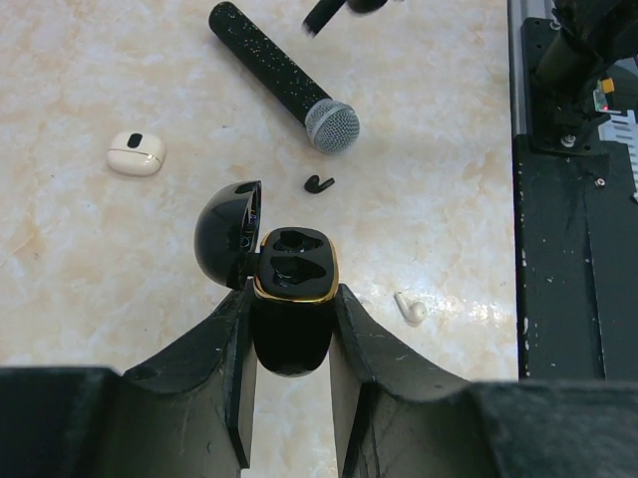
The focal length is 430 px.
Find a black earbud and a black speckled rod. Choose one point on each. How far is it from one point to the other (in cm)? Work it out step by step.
Black earbud: at (312, 186), depth: about 42.2 cm
Black speckled rod: at (265, 60), depth: about 45.4 cm
Gap in the image plane: about 14.6 cm
Depth gap = 45.4 - 42.2 = 3.2 cm
Straight-line distance = sqrt(gap in the image plane^2 + depth gap^2) = sqrt(14.6^2 + 3.2^2) = 14.9 cm
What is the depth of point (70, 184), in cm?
42.8
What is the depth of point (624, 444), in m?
0.030
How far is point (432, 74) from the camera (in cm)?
49.4
